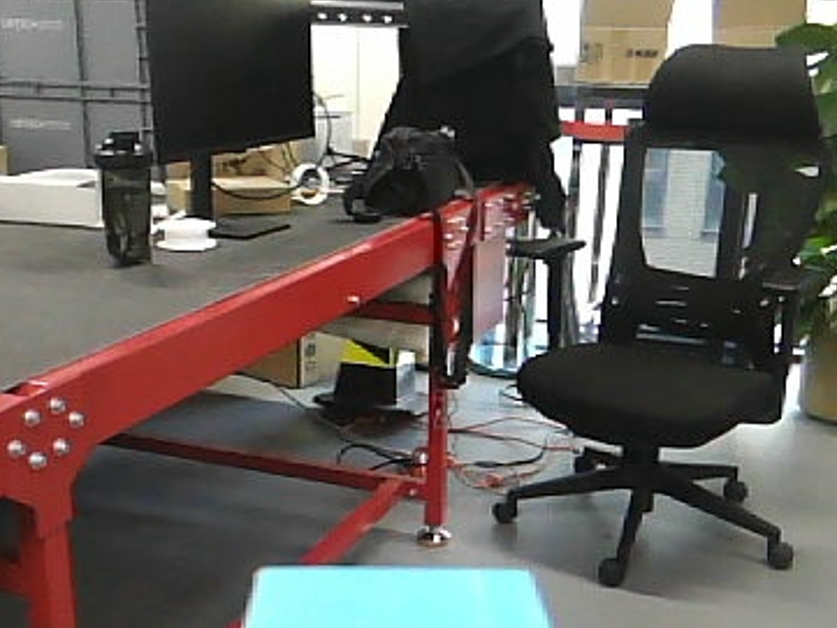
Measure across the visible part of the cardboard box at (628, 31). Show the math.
True size ~ 23.2 cm
Opposite edges: (582, 25), (667, 36)
Size in the image = sqrt((667 - 582)**2 + (36 - 25)**2) = 86 px
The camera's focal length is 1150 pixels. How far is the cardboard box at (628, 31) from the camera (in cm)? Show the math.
Depth = focal length * true size / size in the image = 1150 * 23.2 / 86 = 310.2 cm
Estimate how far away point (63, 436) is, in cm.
127.2
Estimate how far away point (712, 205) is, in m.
2.529
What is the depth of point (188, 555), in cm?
245.7
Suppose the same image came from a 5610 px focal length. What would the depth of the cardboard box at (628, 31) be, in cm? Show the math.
Depth = focal length * true size / size in the image = 5610 * 23.2 / 86 = 1513.4 cm
